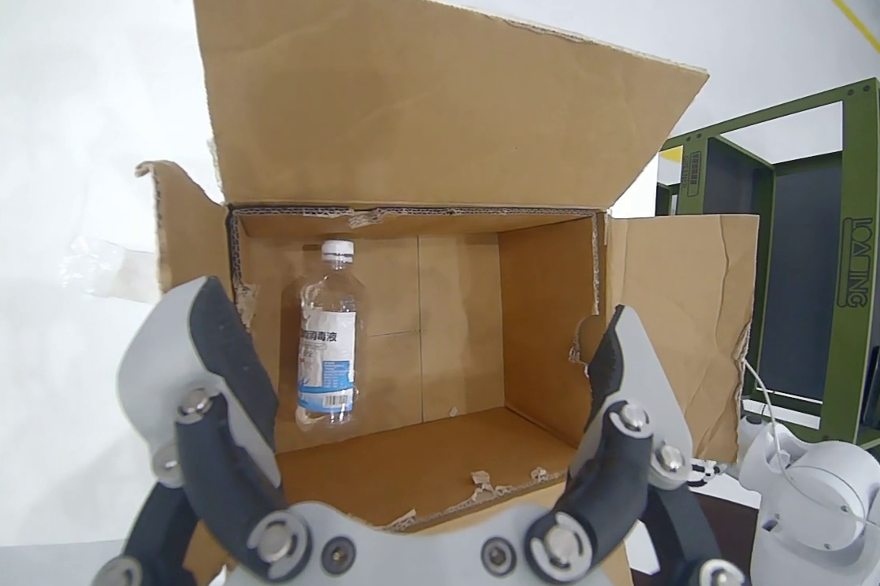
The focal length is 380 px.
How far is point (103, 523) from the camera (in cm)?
32.9
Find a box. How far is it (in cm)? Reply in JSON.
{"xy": [472, 149], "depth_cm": 23.3}
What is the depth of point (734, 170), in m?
0.958
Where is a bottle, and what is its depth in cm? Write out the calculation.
Position in the image: (332, 302)
Edges: (301, 334), (361, 337)
Apparent size = sqrt((361 - 301)^2 + (337 - 334)^2) = 60 px
Physical size ≈ 5.5 cm
Depth = focal length * physical size / apparent size = 380 * 5.5 / 60 = 34.8 cm
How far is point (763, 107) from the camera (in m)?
1.801
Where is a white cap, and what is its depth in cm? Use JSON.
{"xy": [332, 247], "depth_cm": 34.6}
